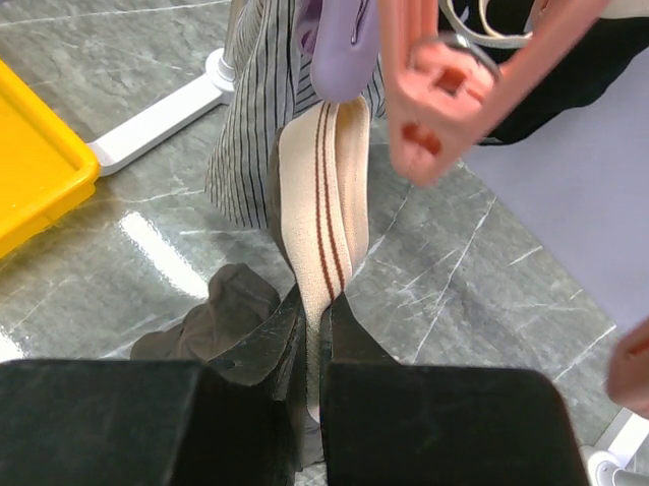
Is point (493, 354) further away from the camera than point (166, 355)?
1) No
2) Yes
2)
How far off is point (586, 179) from whoever took this picture?
1) 44.7cm
2) 81.7cm
1)
Depth reading at point (297, 189)?
1) 6.0cm
2) 12.5cm
2)
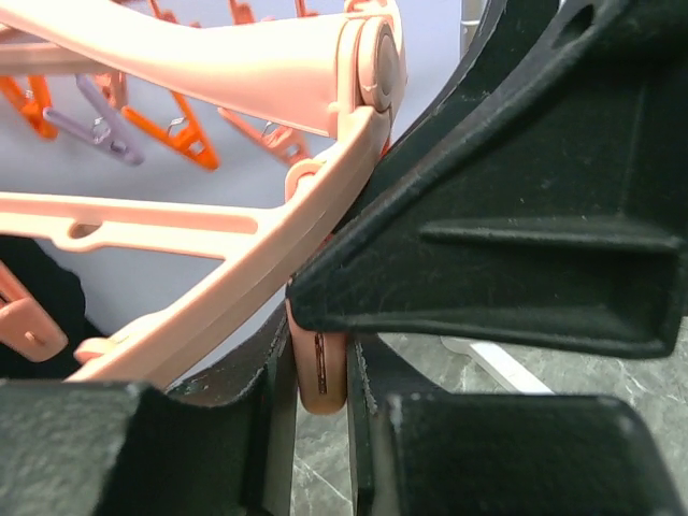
Is point (399, 242) further away from the camera than point (515, 364)?
1) Yes
2) No
2)
How far off is point (633, 344) from whoever took this picture?
1) 15.9cm
2) 8.3cm
2)
Depth reading at point (231, 225)?
1) 2.4cm
2) 9.6cm
3) 4.8cm
4) 19.1cm
2)
